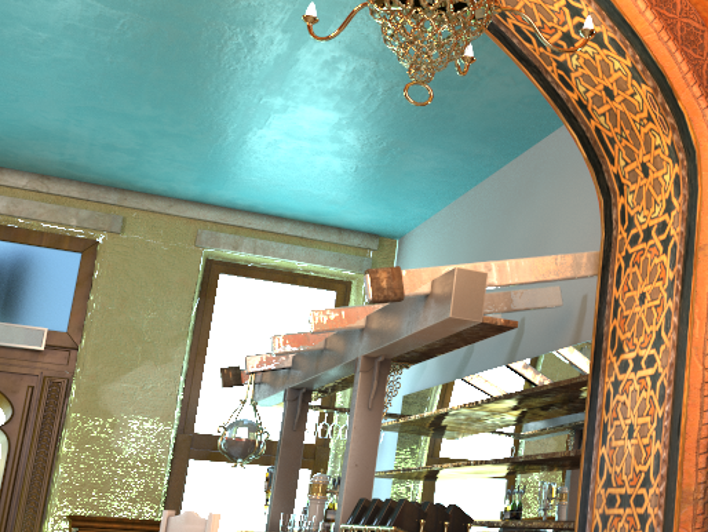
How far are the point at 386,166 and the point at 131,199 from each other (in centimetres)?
309

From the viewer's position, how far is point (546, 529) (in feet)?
25.7

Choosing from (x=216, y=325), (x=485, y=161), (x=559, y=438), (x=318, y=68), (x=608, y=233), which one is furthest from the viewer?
(x=216, y=325)

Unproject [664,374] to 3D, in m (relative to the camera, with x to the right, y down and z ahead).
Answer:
(1.48, 0.52, 5.48)

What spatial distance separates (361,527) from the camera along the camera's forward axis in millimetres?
6413

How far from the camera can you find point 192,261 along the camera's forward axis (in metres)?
12.7

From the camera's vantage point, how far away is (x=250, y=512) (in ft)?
40.9

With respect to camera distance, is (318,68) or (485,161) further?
(485,161)

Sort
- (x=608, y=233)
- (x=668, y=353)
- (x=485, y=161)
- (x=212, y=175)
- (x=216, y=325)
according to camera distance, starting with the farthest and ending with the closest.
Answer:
(x=216, y=325) > (x=212, y=175) > (x=485, y=161) > (x=608, y=233) > (x=668, y=353)

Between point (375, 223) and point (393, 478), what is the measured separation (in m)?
2.82

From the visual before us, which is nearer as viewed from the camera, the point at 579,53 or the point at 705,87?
the point at 705,87

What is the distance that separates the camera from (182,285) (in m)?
12.6

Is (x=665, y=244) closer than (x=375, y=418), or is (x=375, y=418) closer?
(x=665, y=244)

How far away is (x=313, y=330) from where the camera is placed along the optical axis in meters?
7.47

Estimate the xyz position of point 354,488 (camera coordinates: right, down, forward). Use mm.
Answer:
(43, 1349, 7322)

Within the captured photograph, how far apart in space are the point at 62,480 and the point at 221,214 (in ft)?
9.66

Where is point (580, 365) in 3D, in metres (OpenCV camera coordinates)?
(1.50, 0.67, 7.76)

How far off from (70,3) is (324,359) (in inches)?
111

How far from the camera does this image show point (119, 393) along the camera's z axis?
12314 millimetres

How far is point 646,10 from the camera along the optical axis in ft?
17.8

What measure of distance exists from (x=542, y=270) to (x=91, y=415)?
268 inches

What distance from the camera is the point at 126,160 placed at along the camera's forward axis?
1160 cm

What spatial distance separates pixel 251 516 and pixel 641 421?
7441 millimetres
